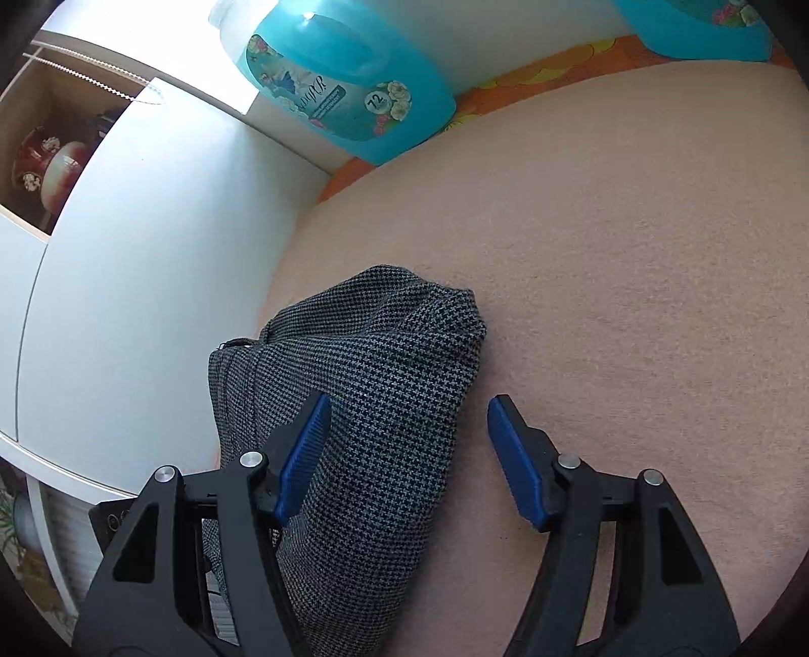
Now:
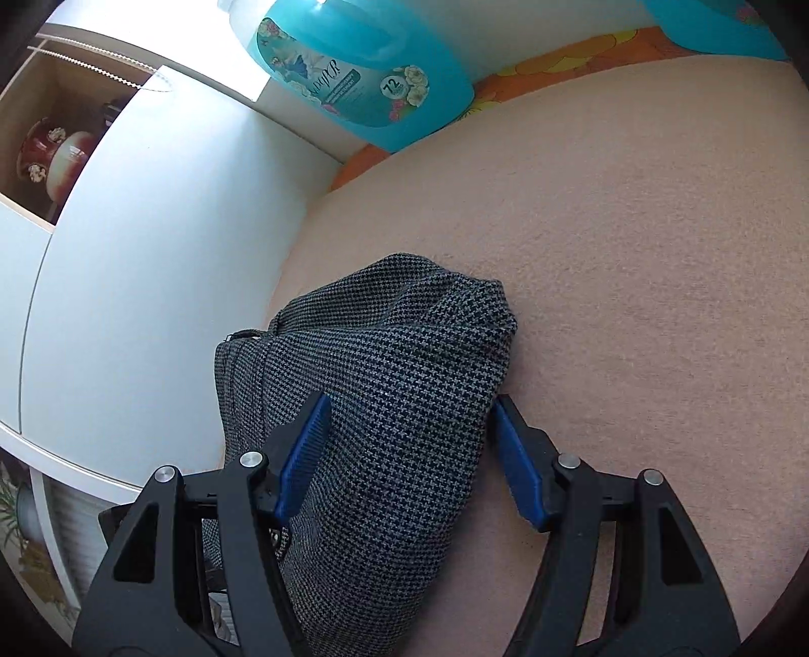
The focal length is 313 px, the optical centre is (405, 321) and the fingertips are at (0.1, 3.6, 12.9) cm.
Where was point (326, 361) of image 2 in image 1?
[312, 367]
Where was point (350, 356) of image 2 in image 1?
[333, 361]
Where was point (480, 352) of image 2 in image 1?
[450, 356]
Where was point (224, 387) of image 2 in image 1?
[218, 393]
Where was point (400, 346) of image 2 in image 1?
[378, 351]
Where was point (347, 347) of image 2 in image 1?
[330, 354]
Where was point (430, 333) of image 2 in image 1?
[404, 339]
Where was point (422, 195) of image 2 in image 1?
[405, 208]
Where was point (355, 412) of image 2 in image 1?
[338, 412]
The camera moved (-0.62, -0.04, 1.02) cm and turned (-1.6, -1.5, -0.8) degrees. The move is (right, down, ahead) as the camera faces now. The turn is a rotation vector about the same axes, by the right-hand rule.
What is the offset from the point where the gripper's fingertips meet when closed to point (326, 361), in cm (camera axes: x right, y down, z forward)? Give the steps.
Same point in image 1: (312, 367)
Lens distortion: small
Corrected for the turn = (312, 367) rotated by (1.6, 1.5, 0.8) degrees = (321, 357)
Shift in x = 321 - 326 = -5 px, too small to triangulate
Depth ~ 13.3 cm
Right of the camera = (x - centre x) * depth / focal length = (326 - 405) * 13.3 / 313 = -3.4 cm
Down from the camera = (y - centre y) * depth / focal length = (361 - 321) * 13.3 / 313 = 1.7 cm
Offset = (right, down, depth) - fingertips = (-3.4, 1.7, 13.3) - (0.1, 3.6, 12.9) = (-3.5, -1.9, 0.4) cm
Would closing now pinch that exact spot? maybe
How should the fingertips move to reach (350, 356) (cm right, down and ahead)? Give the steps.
Same point in image 1: (333, 361)
Lens distortion: small
Corrected for the turn = (333, 361) rotated by (1.6, 1.5, 0.8) degrees = (341, 351)
Shift in x = 341 - 350 = -9 px, too small to triangulate
Depth ~ 12.5 cm
Right of the camera = (x - centre x) * depth / focal length = (350 - 405) * 12.5 / 313 = -2.2 cm
Down from the camera = (y - centre y) * depth / focal length = (356 - 321) * 12.5 / 313 = 1.4 cm
Offset = (right, down, depth) - fingertips = (-2.2, 1.4, 12.5) - (0.1, 3.6, 12.9) = (-2.3, -2.2, -0.4) cm
Would closing now pinch that exact spot? no
